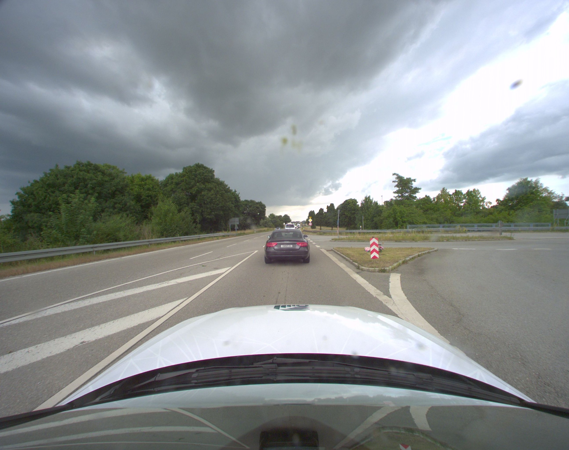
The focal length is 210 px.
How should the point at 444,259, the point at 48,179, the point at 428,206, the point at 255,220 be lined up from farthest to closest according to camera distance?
1. the point at 255,220
2. the point at 428,206
3. the point at 48,179
4. the point at 444,259

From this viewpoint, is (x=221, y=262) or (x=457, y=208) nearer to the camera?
(x=221, y=262)

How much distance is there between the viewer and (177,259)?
10173 mm

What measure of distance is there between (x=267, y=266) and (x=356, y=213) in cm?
5423

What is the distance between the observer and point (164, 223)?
20.1 meters

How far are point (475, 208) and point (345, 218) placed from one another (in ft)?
91.3

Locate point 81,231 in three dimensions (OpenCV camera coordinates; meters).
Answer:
(-11.60, 0.45, 11.92)

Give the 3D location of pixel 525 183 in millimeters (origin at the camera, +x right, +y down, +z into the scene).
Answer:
(39666, -6659, 35645)

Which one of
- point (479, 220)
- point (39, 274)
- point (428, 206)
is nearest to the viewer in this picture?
point (39, 274)

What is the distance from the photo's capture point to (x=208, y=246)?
662 inches

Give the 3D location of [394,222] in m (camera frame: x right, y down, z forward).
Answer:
(15.75, -0.21, 31.53)

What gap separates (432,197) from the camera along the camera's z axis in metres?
53.1

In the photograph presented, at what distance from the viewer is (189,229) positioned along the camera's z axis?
77.2 ft

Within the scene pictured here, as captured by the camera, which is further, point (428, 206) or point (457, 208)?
point (428, 206)

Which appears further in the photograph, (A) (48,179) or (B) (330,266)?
(A) (48,179)

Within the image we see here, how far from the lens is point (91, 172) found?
1021 inches

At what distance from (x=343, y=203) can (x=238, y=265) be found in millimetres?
57748

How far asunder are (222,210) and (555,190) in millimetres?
59370

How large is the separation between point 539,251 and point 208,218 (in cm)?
3390

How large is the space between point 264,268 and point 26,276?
7718 millimetres

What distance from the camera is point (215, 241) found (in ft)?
73.7

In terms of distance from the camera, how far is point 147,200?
115 ft

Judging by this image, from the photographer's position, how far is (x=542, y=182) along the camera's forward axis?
39386 millimetres
